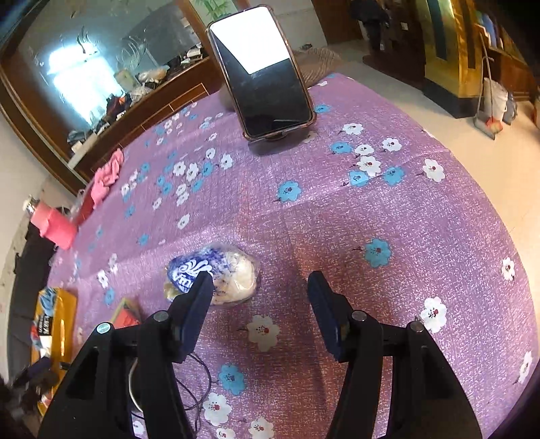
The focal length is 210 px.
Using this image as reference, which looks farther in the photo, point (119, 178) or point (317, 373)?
point (119, 178)

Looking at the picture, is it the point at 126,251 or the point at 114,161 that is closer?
the point at 126,251

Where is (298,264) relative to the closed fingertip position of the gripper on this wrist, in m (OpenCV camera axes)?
(0.026, -0.007, 0.014)

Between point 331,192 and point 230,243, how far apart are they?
0.312ft

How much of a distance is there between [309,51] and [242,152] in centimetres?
28.0

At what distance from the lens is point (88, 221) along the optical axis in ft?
1.25

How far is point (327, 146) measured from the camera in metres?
0.20

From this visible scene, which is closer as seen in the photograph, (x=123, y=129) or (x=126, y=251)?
(x=126, y=251)

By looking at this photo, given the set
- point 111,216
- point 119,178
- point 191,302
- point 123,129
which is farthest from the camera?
point 123,129

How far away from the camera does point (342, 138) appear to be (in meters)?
0.20

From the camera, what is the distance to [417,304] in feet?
0.31

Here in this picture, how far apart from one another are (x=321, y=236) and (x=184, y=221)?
0.494ft

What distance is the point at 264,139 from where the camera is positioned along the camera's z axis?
0.815 feet

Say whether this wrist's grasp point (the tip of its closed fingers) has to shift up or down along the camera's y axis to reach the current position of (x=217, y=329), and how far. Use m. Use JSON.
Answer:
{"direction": "down", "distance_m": 0.043}

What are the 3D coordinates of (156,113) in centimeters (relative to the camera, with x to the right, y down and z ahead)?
(-54.4, -57.2, 89.5)

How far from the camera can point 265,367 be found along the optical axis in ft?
0.36

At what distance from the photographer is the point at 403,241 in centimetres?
11.9

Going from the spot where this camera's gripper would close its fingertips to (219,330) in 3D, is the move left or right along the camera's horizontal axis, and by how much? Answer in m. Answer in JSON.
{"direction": "left", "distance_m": 0.030}

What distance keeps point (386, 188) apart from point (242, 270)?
13.0cm

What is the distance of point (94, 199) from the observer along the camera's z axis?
386 millimetres

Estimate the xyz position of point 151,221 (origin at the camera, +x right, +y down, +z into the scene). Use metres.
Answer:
(-0.143, -0.001, 0.251)

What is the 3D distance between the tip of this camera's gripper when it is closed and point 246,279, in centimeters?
1.3

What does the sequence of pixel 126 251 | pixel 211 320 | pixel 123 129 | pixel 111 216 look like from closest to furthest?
pixel 211 320 < pixel 126 251 < pixel 111 216 < pixel 123 129

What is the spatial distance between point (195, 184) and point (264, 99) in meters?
0.13

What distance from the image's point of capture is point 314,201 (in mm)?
169

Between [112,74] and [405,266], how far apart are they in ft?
4.96

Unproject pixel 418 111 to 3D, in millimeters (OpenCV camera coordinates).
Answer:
(1291, -893, 1139)
